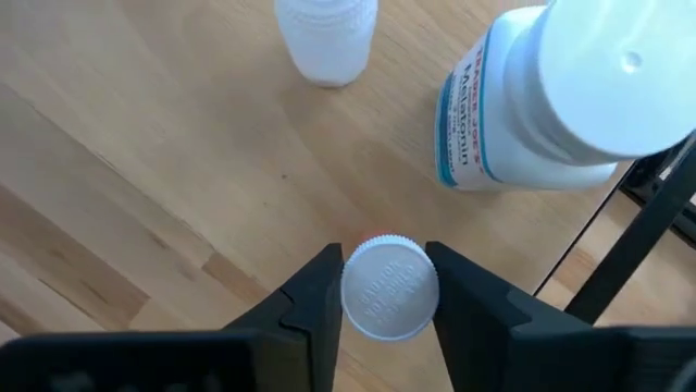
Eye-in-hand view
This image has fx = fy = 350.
> How far does the white ribbed cap sit from the gripper fingertips (mm)?
19 mm.
> Find: distance between gripper tips and the white melatonin bottle. (in mm)
61 mm.
